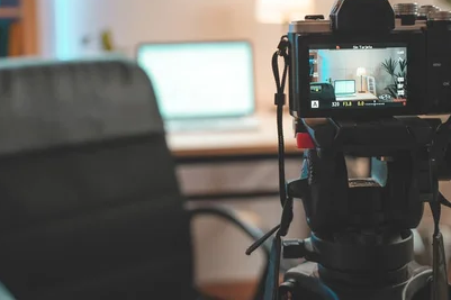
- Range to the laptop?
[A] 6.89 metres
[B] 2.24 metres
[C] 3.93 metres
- B
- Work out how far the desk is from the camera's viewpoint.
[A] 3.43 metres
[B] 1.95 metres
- B
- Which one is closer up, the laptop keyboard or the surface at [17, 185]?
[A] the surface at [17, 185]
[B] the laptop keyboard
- A
